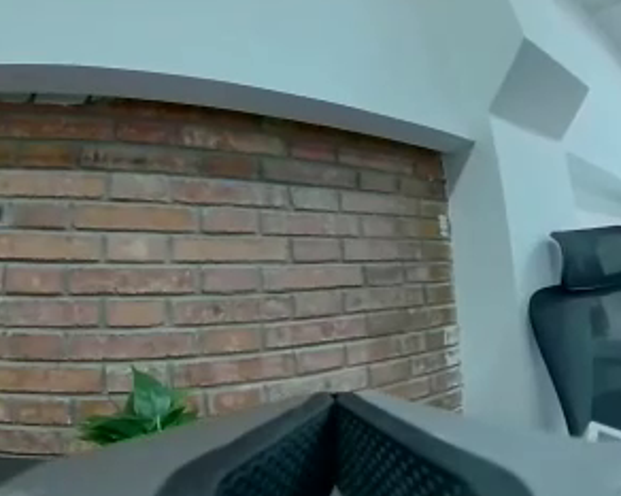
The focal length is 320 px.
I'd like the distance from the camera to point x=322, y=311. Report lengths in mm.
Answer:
670 millimeters
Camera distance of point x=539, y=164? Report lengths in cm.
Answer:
76.3 centimeters
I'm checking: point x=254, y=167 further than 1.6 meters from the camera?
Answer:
no
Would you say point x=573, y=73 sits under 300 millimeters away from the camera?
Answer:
no
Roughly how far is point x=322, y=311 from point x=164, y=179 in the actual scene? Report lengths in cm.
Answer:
41.1 centimeters
